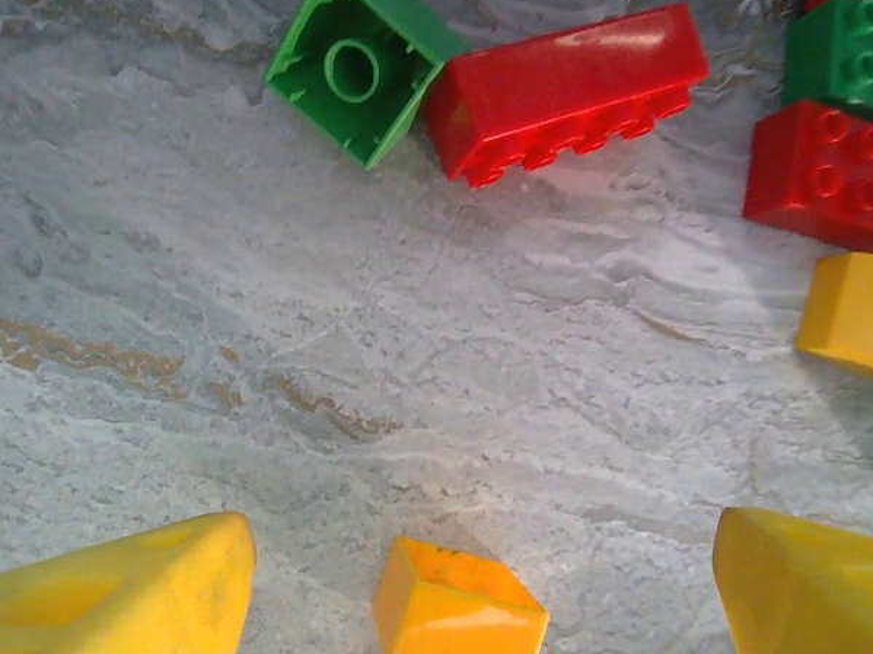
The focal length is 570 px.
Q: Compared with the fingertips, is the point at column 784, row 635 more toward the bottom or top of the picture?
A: bottom
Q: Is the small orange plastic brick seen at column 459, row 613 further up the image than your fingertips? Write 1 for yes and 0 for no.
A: 0
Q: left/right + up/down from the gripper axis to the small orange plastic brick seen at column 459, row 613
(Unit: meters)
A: left: 0.004 and down: 0.033
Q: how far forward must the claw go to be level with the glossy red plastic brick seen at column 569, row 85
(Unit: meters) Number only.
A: 0.072
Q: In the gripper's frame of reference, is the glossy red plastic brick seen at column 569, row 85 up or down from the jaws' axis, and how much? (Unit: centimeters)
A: up: 6.6
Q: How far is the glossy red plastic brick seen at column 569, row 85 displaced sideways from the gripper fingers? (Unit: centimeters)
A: right: 1.9
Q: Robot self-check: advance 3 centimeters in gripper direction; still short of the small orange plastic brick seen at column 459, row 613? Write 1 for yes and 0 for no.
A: 0
